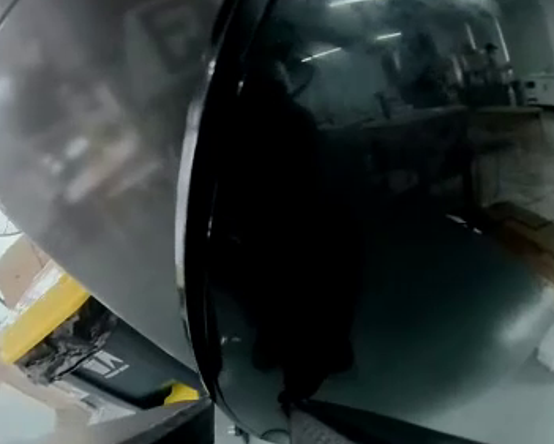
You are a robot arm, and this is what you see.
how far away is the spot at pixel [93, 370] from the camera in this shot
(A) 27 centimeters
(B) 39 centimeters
B
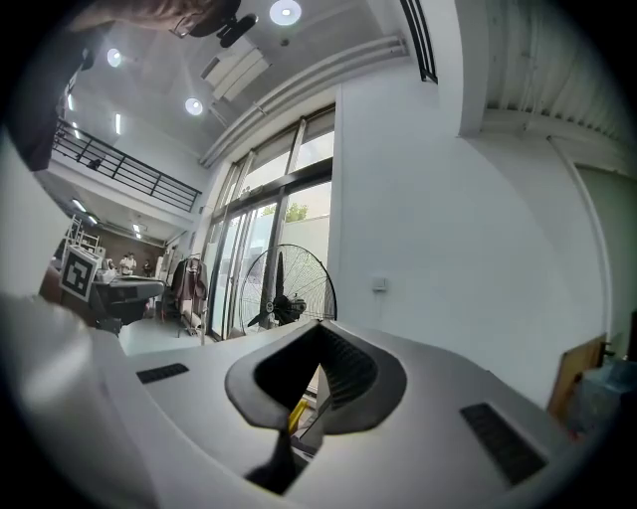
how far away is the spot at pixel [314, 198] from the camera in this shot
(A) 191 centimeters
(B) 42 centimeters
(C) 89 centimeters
A
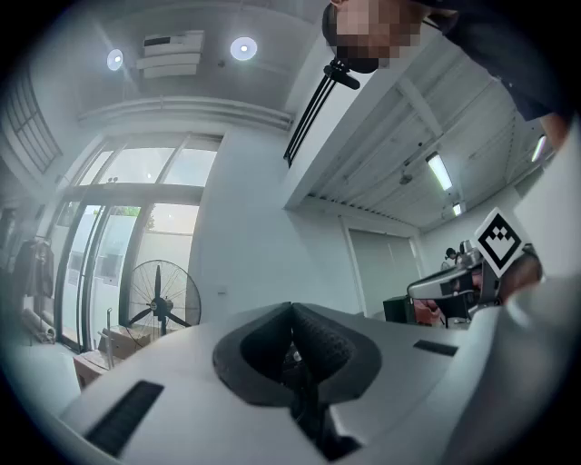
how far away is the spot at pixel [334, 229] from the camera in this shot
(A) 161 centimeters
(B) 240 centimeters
B
